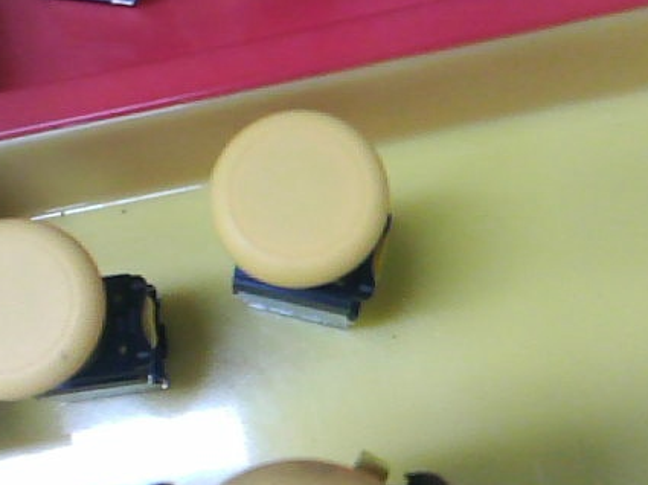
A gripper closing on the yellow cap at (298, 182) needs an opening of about 0.037m.
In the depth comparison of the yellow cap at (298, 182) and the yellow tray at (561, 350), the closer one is the yellow cap.
